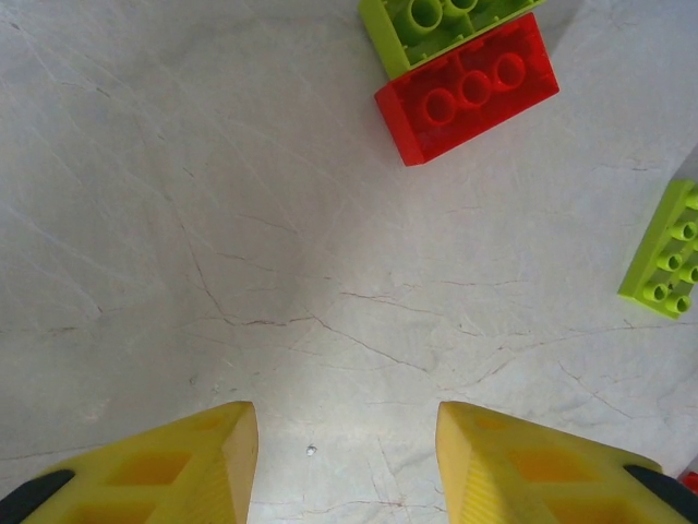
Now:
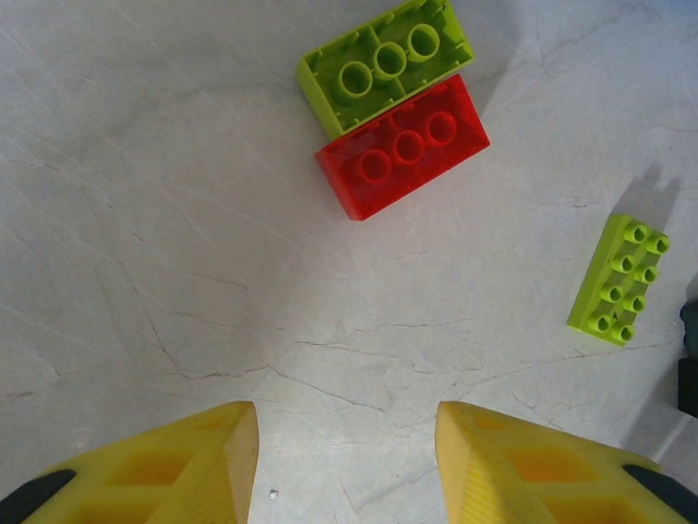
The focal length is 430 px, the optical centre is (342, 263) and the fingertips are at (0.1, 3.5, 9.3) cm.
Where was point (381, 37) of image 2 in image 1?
out of view
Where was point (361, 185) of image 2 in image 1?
[423, 125]
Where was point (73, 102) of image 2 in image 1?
[128, 24]
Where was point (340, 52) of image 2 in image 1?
out of view
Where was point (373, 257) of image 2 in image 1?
[426, 208]
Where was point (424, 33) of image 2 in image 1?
out of view
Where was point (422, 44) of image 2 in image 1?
out of view
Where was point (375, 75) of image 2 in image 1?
[445, 10]
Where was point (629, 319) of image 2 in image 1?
[686, 290]
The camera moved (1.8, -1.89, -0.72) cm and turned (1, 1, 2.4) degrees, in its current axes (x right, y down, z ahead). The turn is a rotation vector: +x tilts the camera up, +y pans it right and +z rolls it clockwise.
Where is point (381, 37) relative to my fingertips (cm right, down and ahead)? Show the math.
Same point in image 1: out of view, so can't triangulate
Estimated depth ≈ 16.9 cm
Right of the camera = (x − centre x) × depth / focal length = (381 − 342) × 16.9 / 430 = 1.5 cm
Down from the camera = (y − centre y) × depth / focal length = (37 − 263) × 16.9 / 430 = -8.9 cm
From the fingertips = (right, down, depth) − fingertips = (1.5, -8.9, 16.9) − (0.1, 3.5, 9.3) = (1.4, -12.4, 7.6) cm
If I closed now, would that point be between the fingertips? no
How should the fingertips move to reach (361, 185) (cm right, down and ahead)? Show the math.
Same point in image 1: (423, 125)
Lens distortion: small
Without the rotation = (423, 125) rotated by (-1, -1, -2.4) degrees = (409, 131)
Shift in y = 131 − 185 = -54 px
Pixels from centre = 131 − 263 = -132 px
Depth = (focal length × move down − pixels from centre × move ahead) / shift = (430 × (-1.89) − (-132) × (-0.72)) / (-54) = (-812.7 − 95.04) / (-54) = -907.74 / (-54) = 16.8 cm
Right of the camera = (x − centre x) × depth / focal length = (361 − 342) × 16.8 / 430 = 0.7 cm
Down from the camera = (y − centre y) × depth / focal length = (185 − 263) × 16.8 / 430 = -3.0 cm
From the fingertips = (right, down, depth) − fingertips = (0.7, -3.0, 16.8) − (0.1, 3.5, 9.3) = (0.6, -6.5, 7.5) cm
If I closed now, would that point be between the fingertips? no
